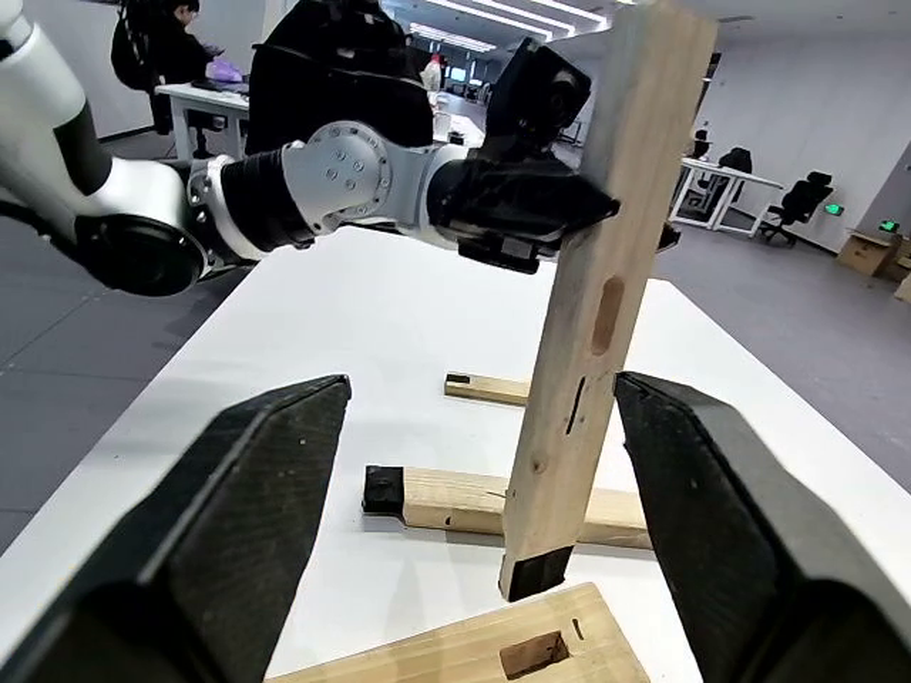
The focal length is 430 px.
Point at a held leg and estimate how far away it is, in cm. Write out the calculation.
Location: (598, 285)
Edges: (553, 289), (638, 312)
Span in the image = sqrt((638 - 553)**2 + (312 - 289)**2) = 88 px
Physical span ~ 3.6 cm
Distance = focal length * physical span / span in the image = 430 * 3.6 / 88 = 17.6 cm
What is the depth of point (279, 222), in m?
0.299
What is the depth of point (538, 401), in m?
0.196
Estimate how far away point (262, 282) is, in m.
0.540
